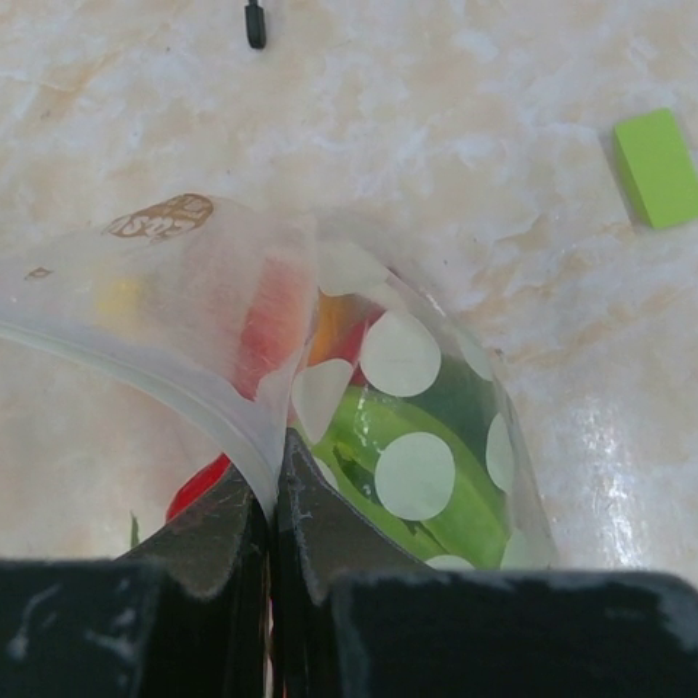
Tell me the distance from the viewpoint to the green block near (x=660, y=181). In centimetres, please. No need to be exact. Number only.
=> 29
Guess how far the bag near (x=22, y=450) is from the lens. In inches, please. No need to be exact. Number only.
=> 14
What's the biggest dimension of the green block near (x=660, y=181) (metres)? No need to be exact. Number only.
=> 0.05
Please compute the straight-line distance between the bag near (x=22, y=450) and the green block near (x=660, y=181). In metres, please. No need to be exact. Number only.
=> 0.36
